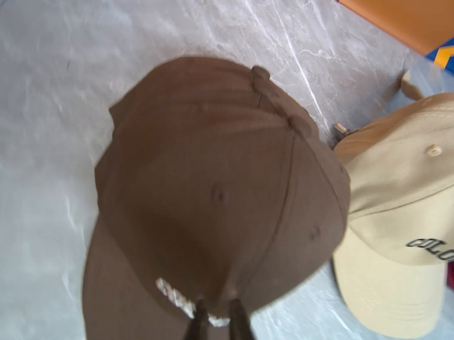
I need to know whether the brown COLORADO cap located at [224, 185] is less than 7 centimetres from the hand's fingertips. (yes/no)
Yes

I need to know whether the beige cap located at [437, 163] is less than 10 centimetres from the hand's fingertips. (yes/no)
No

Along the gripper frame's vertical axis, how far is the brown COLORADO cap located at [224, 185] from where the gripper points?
Up 4.1 centimetres

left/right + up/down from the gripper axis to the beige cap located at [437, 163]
Right 18.4 centimetres; up 2.3 centimetres

